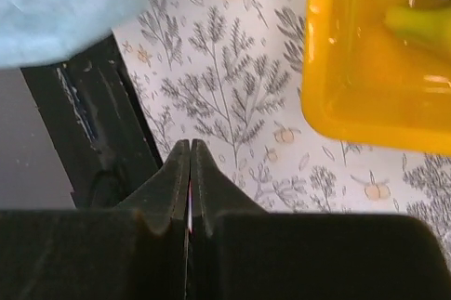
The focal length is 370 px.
Along where the gripper points, the separation between its tips and the yellow tray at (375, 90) is 6.0 cm.
To grasp the yellow tray, the jaws have to slide right.
